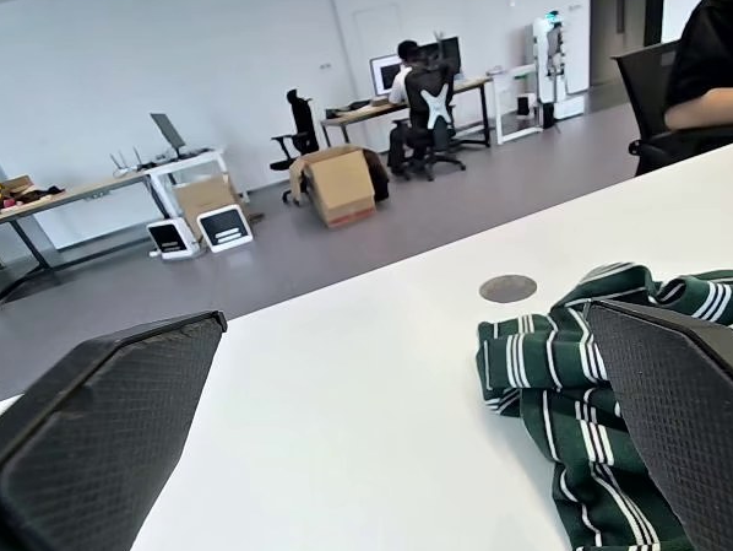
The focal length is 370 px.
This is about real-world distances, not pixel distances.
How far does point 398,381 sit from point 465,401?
0.192 ft

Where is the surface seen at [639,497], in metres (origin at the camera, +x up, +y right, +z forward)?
(-0.109, 0.134, 0.171)

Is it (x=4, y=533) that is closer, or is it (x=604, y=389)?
(x=4, y=533)

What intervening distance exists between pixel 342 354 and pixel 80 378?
30.1cm

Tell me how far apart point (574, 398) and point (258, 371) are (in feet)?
0.90

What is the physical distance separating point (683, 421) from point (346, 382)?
10.63 inches

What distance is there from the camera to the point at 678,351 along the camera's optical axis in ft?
0.21

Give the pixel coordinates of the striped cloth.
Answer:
(575, 404)

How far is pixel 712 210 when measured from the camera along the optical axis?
422 millimetres

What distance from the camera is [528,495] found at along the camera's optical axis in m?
0.20

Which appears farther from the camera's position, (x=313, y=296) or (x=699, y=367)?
(x=313, y=296)

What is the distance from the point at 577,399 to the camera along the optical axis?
0.22 metres

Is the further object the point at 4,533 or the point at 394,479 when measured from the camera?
the point at 394,479

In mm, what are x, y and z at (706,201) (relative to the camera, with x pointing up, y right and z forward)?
(90, 417, 445)

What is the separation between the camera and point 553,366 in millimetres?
230

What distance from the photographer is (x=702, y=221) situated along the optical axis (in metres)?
0.41

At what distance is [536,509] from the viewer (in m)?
0.19

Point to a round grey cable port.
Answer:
(508, 288)

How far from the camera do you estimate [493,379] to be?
255mm
